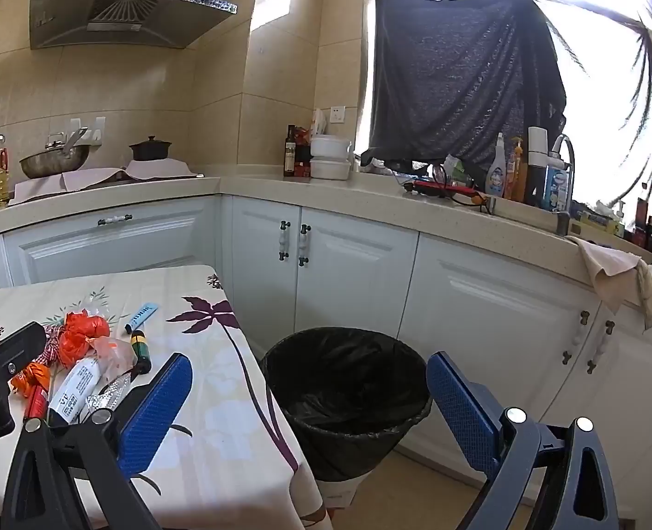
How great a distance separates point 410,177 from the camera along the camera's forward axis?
110.3 centimetres

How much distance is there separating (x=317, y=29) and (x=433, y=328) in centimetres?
155.9

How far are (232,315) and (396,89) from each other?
125.8 cm

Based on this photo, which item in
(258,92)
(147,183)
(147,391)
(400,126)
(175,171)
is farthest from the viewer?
(400,126)

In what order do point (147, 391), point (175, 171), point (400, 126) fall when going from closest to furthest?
point (147, 391) < point (175, 171) < point (400, 126)

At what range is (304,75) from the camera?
1.22 metres

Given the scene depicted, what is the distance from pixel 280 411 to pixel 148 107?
4.962ft

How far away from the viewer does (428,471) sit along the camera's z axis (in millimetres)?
687

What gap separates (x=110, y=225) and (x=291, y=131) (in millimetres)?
829

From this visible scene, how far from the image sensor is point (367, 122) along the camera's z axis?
4.158 ft

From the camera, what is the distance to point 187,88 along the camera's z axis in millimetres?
1207

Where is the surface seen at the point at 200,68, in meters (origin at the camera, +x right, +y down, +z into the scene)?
(-0.651, -1.067, 1.153)

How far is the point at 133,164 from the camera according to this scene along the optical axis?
84.9cm

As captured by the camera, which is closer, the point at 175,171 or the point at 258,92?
the point at 175,171

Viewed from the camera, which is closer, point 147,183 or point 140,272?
point 140,272

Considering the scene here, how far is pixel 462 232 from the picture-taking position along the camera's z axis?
512 mm

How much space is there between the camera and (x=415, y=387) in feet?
1.44

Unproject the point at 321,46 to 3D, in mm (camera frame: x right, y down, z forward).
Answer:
(-5, -1170, 1203)

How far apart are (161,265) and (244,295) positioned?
0.34m

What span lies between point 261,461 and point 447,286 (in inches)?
20.20

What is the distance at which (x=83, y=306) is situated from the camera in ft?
1.20

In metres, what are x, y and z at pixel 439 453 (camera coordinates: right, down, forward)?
(0.342, 0.547, 0.655)

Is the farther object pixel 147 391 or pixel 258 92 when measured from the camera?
pixel 258 92
